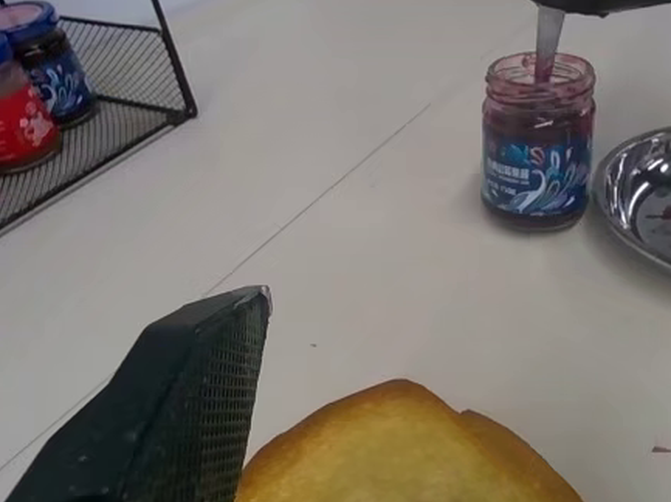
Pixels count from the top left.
- grip width for the open jam jar at column 538, row 140 (centimeters): 5.2
- the open jam jar at column 538, row 140 depth estimate (centimeters): 28.4
- the spoon at column 547, row 33 camera range (centimeters): 27.9
